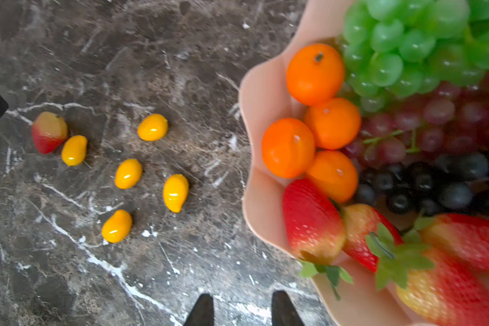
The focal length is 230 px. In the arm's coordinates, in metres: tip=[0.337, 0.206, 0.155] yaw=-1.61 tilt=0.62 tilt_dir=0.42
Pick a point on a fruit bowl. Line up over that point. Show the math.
Fruit bowl: at (265, 89)
Spot straight below the gripper: (283, 239)
Error right in the picture ~ -0.005 m
Error up in the picture ~ 0.122 m
Picture right, in the arm's axes = (cos(yaw), sin(yaw)) = (cos(-1.61), sin(-1.61)) = (-0.039, -0.999)
Picture up, in the arm's axes = (-sin(yaw), cos(yaw)) = (0.999, -0.039)
Move = error right * picture right + error up * picture up = -0.005 * (-0.039, -0.999) + 0.122 * (0.999, -0.039) = (0.122, 0.000) m
Target = tip + move = (0.337, 0.206) + (0.122, 0.000) = (0.459, 0.206) m
Length of the move = sqrt(0.122**2 + 0.000**2) = 0.122 m
Lined up before the move (within 0.02 m)? 0.122 >= 0.02, so no
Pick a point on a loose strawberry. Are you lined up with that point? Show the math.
Loose strawberry: at (49, 132)
Spot straight below the gripper: (283, 239)
Error right in the picture ~ -0.297 m
Error up in the picture ~ 0.117 m
Picture right, in the arm's axes = (cos(yaw), sin(yaw)) = (cos(-1.61), sin(-1.61)) = (-0.039, -0.999)
Picture up, in the arm's axes = (-sin(yaw), cos(yaw)) = (0.999, -0.039)
Move = error right * picture right + error up * picture up = -0.297 * (-0.039, -0.999) + 0.117 * (0.999, -0.039) = (0.128, 0.292) m
Target = tip + move = (0.337, 0.206) + (0.128, 0.292) = (0.465, 0.498) m
Length of the move = sqrt(0.128**2 + 0.292**2) = 0.319 m
Lined up (within 0.02 m)? 0.319 >= 0.02, so no
